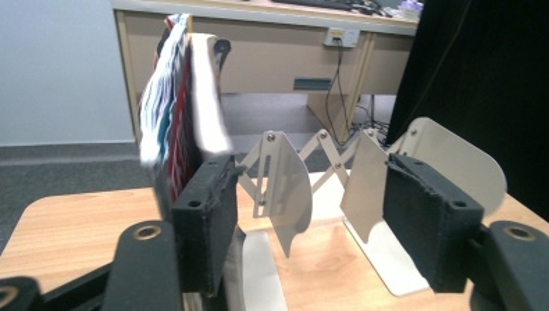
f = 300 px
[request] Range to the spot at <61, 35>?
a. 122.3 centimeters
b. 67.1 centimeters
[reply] a.
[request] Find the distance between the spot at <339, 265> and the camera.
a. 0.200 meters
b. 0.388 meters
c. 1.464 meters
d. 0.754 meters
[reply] b.
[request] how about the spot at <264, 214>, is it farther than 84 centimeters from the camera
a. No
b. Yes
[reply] a.
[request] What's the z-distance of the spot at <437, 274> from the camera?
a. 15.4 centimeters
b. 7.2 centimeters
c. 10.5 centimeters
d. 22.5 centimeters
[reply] b.
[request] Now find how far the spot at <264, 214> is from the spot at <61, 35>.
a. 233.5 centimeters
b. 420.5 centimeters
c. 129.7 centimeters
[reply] c.
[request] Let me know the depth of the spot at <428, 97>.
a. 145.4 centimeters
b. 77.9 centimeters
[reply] a.
